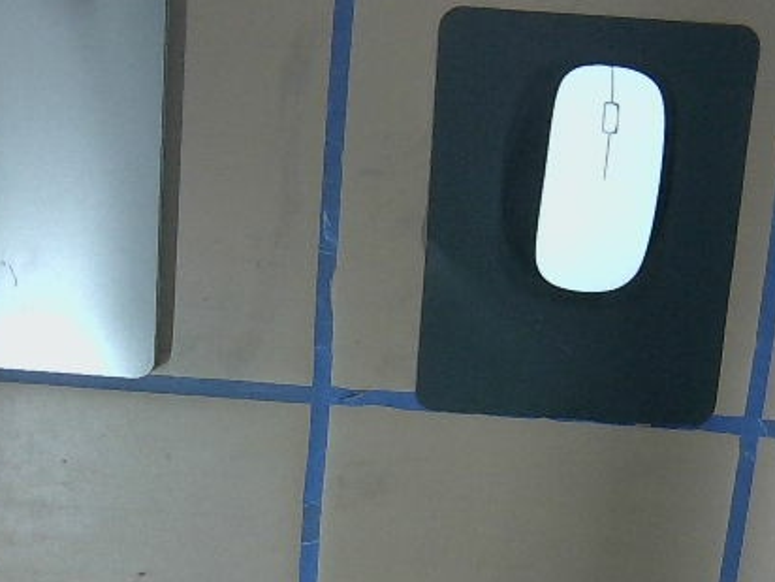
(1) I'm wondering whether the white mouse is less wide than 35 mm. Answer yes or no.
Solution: No.
